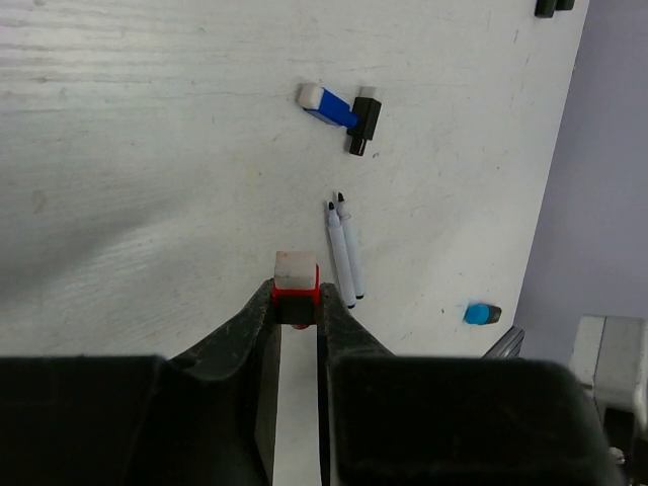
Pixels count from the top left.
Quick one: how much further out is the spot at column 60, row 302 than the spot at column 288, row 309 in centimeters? 4.1 cm
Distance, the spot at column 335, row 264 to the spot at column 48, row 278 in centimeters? 16.6 cm
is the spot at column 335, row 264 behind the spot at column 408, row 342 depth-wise no
